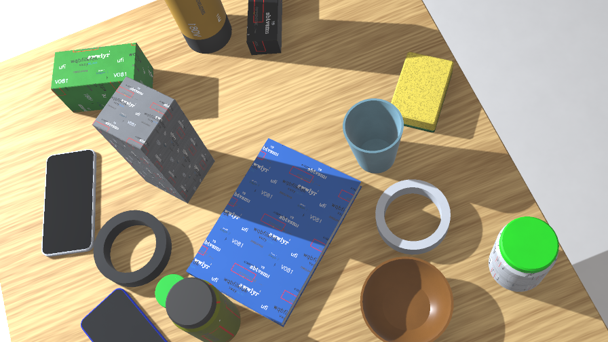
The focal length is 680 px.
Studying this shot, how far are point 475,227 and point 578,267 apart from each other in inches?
37.82

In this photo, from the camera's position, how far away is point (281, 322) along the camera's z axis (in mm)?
878

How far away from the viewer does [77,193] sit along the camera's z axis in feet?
3.30

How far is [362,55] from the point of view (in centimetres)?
103.7

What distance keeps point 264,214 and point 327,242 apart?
0.10 meters

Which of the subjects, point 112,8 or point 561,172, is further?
point 112,8

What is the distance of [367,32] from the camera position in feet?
3.45

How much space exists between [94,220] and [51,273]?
96 millimetres

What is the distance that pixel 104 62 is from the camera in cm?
100.5

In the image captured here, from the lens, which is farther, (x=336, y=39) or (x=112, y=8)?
(x=112, y=8)

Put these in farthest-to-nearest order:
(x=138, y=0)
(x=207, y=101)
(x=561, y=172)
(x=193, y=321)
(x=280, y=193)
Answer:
(x=138, y=0)
(x=561, y=172)
(x=207, y=101)
(x=280, y=193)
(x=193, y=321)

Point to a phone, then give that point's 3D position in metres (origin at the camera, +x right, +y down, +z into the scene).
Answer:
(69, 203), at (-0.345, 0.047, 1.001)

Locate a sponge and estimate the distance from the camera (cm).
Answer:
(422, 90), 96.7 cm

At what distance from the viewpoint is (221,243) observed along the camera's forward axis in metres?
0.93

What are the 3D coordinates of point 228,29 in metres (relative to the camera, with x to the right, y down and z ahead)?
(-0.119, -0.222, 1.068)

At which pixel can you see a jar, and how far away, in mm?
[523, 254], 786 mm

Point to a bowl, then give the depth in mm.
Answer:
[406, 300], 883 mm

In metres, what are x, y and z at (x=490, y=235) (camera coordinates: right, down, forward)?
(0.249, 0.085, 0.905)

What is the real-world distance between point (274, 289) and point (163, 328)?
6.41 inches

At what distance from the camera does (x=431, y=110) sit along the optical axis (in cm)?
95.2

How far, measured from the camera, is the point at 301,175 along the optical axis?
3.129 ft
